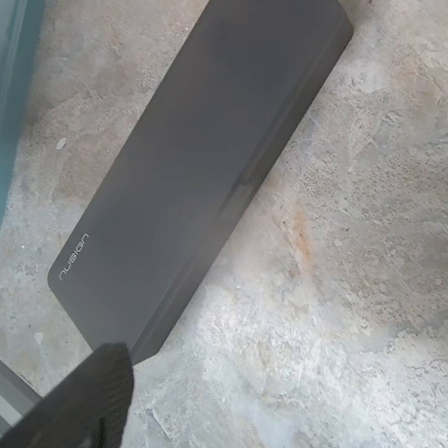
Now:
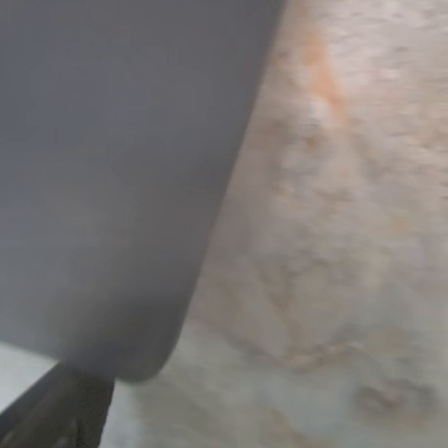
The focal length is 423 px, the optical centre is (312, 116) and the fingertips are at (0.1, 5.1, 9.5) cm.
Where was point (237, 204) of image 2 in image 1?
[252, 299]
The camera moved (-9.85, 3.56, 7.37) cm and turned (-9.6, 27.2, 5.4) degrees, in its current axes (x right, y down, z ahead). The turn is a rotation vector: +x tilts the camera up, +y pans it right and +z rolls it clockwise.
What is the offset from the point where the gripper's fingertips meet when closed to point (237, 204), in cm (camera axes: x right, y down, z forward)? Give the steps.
In image 1: (252, 299)
Lens distortion: small
Corrected for the turn = (252, 299) rotated by (9.6, -27.2, -5.4) degrees = (44, 261)
Parallax in x = 44 - 237 = -193 px
Pixels from centre = 44 - 312 = -268 px
Depth = (focal length · move right - pixels from centre · move ahead) / parallax = (423 · (-9.85) - (-268) · 7.37) / (-193) = (-4166.55 - (-1975.16)) / (-193) = -2191.39 / (-193) = 11.4 cm
Right of the camera ≈ -2.0 cm
Down from the camera ≈ 2.2 cm
Offset = (right, down, depth) - fingertips = (-2.0, 2.2, 11.4) - (0.1, 5.1, 9.5) = (-2.1, -2.9, 1.9) cm
Is that point where the fingertips would close? no
